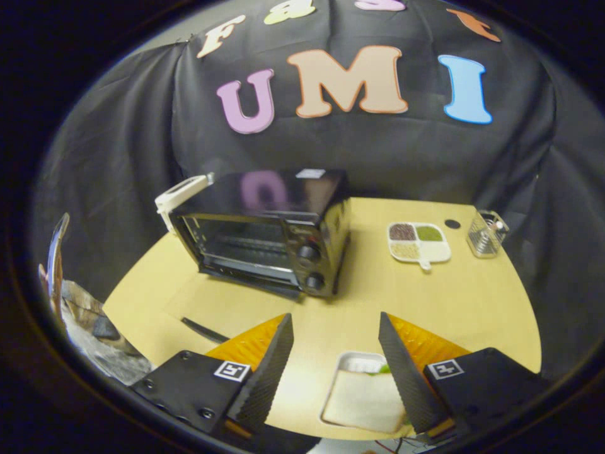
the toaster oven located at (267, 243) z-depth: 48.1cm.
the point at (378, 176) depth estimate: 65.8cm.
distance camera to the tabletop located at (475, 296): 28.5cm.
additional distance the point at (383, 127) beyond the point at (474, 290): 24.7cm.
